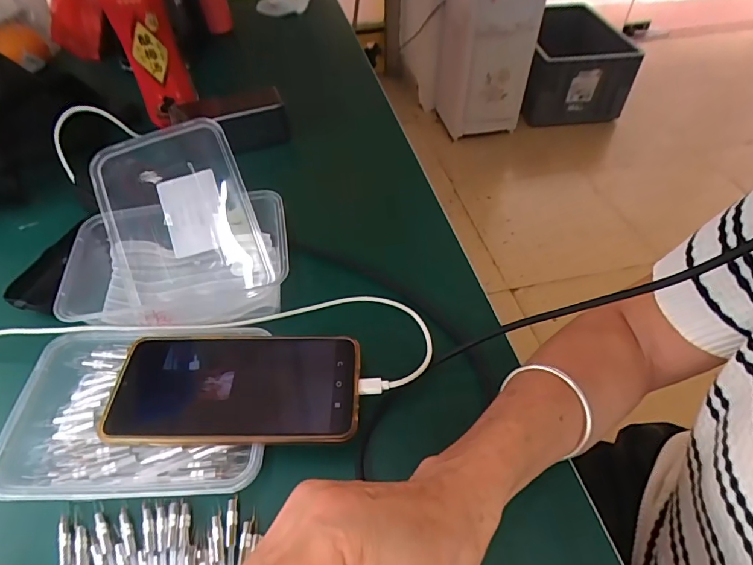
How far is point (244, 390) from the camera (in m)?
0.304
